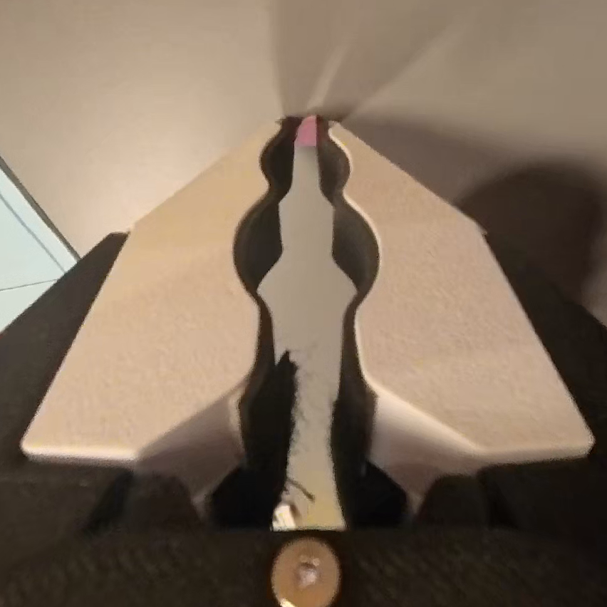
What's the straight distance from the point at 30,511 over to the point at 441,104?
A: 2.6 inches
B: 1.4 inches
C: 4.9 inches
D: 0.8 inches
C
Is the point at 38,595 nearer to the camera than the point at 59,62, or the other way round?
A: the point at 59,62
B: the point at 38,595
B
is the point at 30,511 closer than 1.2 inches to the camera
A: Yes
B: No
B
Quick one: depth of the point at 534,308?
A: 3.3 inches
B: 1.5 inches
A
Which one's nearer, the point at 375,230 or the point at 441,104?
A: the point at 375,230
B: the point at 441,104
A
